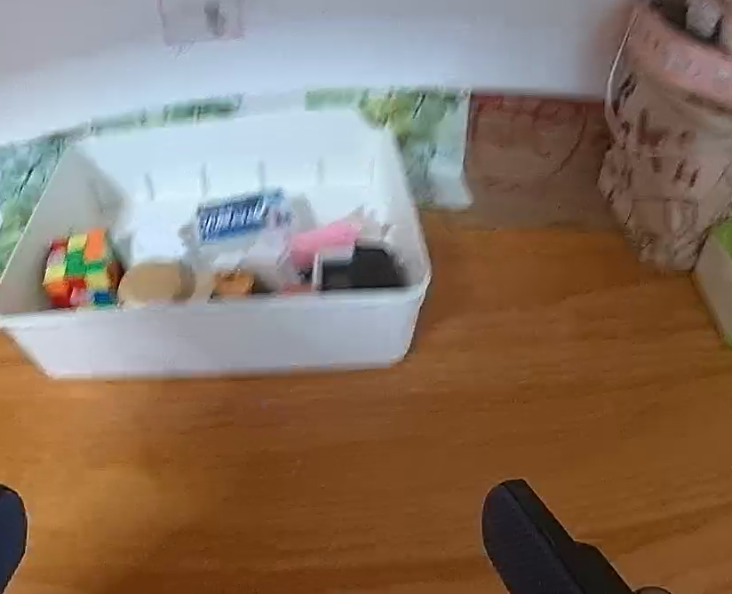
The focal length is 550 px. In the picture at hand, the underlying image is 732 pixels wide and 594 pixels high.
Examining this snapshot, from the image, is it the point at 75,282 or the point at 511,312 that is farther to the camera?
the point at 511,312

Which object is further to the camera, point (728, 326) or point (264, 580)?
point (728, 326)

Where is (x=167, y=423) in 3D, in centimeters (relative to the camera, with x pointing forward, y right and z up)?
(37.4, -14.3, -9.2)

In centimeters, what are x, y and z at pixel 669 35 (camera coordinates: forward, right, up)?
(37.9, 27.0, 22.1)

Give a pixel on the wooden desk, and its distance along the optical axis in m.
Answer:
(293, 483), 0.347 m

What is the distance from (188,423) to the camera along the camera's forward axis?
1.228ft

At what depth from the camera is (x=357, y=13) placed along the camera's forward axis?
440mm

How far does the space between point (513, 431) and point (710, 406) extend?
0.19 meters

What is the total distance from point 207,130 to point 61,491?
0.35 meters

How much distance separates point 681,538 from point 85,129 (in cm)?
63.3

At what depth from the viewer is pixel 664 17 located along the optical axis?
15.75 inches

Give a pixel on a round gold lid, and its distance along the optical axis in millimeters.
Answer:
[156,283], 422 millimeters

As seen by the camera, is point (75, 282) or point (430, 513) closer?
point (430, 513)

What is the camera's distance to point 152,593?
0.29 m

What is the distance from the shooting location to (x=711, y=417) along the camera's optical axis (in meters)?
0.38

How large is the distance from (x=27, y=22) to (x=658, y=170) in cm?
59.0

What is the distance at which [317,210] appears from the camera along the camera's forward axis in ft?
1.75

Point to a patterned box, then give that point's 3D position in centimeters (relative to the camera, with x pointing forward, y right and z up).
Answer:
[692,170], at (41.0, 29.0, 11.1)

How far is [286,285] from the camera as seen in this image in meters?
0.43

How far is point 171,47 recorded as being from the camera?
0.44 meters

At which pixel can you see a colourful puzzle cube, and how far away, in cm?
[82, 266], 40.0 cm

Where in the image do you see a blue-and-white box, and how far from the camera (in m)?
[240, 216], 0.475 m

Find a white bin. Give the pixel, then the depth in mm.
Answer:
[211,336], 362 mm
